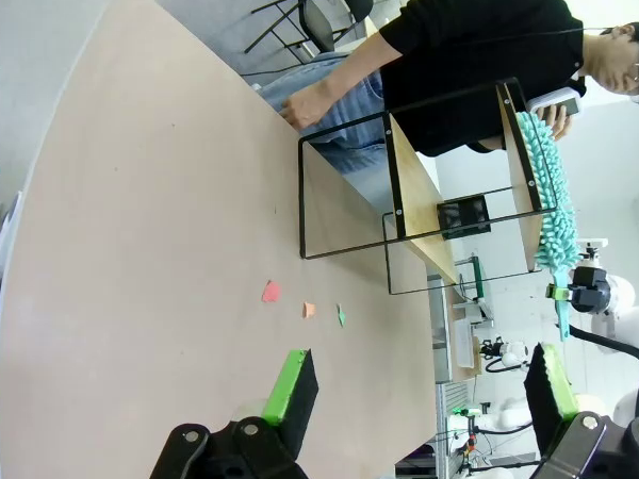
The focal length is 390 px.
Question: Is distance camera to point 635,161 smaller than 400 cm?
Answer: Yes

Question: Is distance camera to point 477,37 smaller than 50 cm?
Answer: No

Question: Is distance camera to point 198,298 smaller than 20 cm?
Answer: No

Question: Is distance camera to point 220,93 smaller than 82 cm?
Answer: Yes

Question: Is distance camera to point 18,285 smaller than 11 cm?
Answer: No

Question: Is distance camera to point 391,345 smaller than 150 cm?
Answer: Yes

